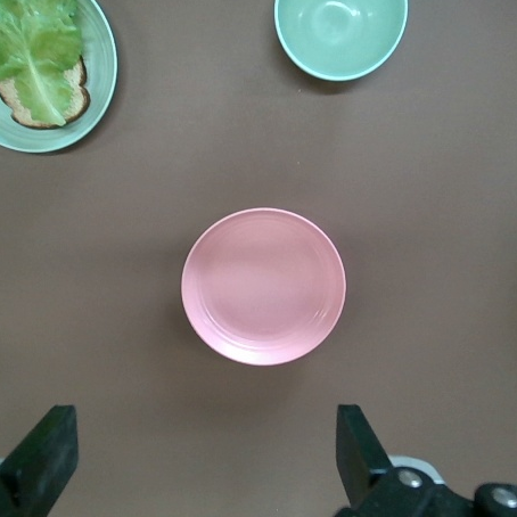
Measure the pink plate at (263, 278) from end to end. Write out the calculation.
Actual span ≈ 19.8 cm
Edges: (182, 286), (345, 286)
Span in the image = 345 - 182 = 163 px
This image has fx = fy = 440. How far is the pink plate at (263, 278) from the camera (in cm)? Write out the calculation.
Depth = focal length * actual span / span in the image = 440 * 19.8 / 163 = 53.4 cm
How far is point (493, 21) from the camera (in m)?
0.490
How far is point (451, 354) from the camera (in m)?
0.569
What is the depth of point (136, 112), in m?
0.518
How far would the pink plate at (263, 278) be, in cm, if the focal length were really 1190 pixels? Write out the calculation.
Depth = focal length * actual span / span in the image = 1190 * 19.8 / 163 = 144.6 cm
